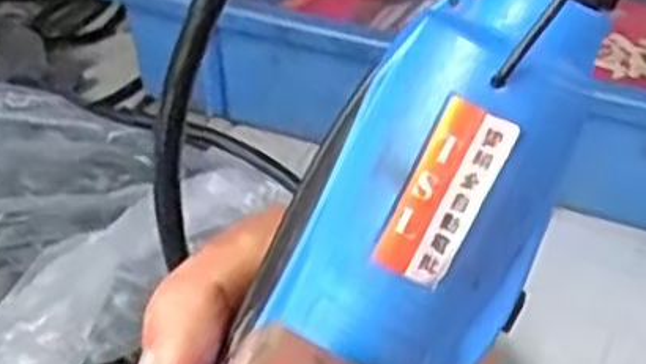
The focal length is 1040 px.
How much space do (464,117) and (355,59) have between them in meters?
0.345

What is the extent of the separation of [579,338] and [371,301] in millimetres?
267

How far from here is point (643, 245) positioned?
469 mm

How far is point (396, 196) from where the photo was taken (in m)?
0.167

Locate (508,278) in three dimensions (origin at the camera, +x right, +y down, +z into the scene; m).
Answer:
(0.031, 0.016, 0.175)

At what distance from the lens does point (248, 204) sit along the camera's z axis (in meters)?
0.437

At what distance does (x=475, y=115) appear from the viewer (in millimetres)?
160

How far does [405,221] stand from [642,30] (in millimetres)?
581

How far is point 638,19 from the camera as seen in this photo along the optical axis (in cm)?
70.7

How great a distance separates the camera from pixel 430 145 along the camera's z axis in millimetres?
163

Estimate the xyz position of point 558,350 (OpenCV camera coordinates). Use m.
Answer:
(0.094, 0.068, 0.411)

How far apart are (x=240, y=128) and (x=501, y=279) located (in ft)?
1.357

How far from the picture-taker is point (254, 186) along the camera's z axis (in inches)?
17.29

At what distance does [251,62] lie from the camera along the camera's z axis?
545 mm

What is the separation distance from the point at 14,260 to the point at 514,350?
0.632 ft

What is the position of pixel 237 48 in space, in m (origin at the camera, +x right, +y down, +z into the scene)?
(-0.043, -0.068, 0.541)

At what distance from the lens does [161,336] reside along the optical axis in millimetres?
191
